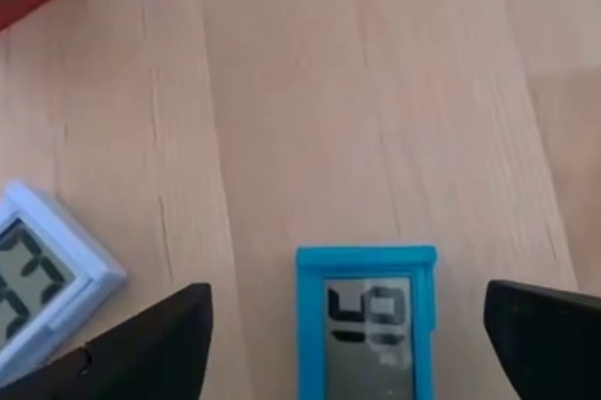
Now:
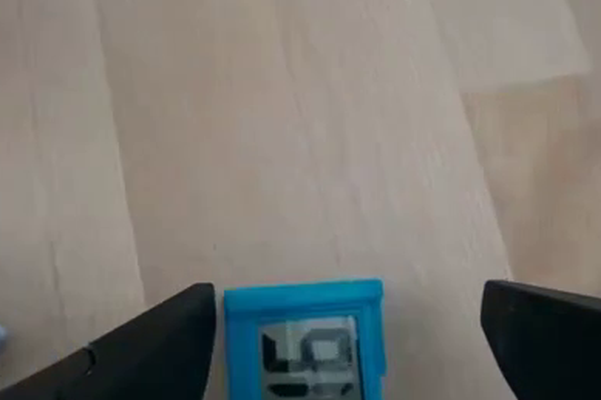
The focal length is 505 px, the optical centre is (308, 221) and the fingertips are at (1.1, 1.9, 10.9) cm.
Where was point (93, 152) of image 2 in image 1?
[196, 130]
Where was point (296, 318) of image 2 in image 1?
[357, 276]
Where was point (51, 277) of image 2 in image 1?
[161, 230]
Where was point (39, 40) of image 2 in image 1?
[156, 38]
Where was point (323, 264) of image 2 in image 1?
[386, 229]
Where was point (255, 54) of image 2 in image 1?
[333, 44]
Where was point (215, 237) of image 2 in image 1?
[293, 201]
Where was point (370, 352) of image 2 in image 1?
[421, 310]
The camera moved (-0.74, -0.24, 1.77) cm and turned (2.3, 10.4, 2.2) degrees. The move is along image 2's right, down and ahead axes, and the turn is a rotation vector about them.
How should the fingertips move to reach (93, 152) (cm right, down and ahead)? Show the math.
In image 1: (196, 130)
Lens distortion: small
With the camera's turn undone = (196, 130) rotated by (-2.3, -10.4, -2.2) degrees = (92, 152)
Disparity in x = 92 - 93 = -1 px, too small to triangulate
Depth ≈ 12.1 cm
Right of the camera = (x - centre x) × depth / focal length = (93 - 308) × 12.1 / 505 = -5.2 cm
Down from the camera = (y - centre y) × depth / focal length = (152 - 221) × 12.1 / 505 = -1.7 cm
From the fingertips = (right, down, depth) - fingertips = (-5.2, -1.7, 12.1) - (1.1, 1.9, 10.9) = (-6.3, -3.6, 1.2) cm
If I closed now, would that point be between the fingertips? no
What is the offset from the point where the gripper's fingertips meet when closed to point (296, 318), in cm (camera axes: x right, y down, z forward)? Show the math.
In image 1: (357, 276)
Lens distortion: small
With the camera's turn undone = (357, 276) rotated by (-2.3, -10.4, -2.2) degrees = (268, 296)
Disparity in x = 268 - 296 = -28 px
Pixels from centre = 268 - 308 = -40 px
Depth = (focal length × move right - pixels from centre × move ahead) / disparity = (505 × (-0.74) - (-40) × 1.77) / (-28) = (-373.7 - (-70.8)) / (-28) = -302.9 / (-28) = 10.8 cm
Right of the camera = (x - centre x) × depth / focal length = (296 - 308) × 10.8 / 505 = -0.3 cm
Down from the camera = (y - centre y) × depth / focal length = (318 - 221) × 10.8 / 505 = 2.1 cm
From the fingertips = (right, down, depth) - fingertips = (-0.3, 2.1, 10.8) - (1.1, 1.9, 10.9) = (-1.4, 0.2, -0.1) cm
If I closed now, would that point be between the fingertips? yes
